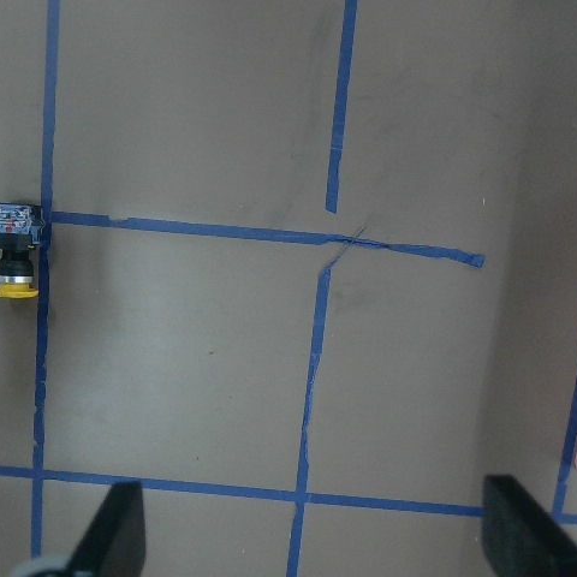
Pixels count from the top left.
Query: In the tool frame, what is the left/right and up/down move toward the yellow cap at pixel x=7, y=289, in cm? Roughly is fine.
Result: It's 23 cm to the left and 3 cm up in the gripper's frame.
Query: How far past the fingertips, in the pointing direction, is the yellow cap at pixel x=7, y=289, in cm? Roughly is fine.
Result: Estimated 30 cm.
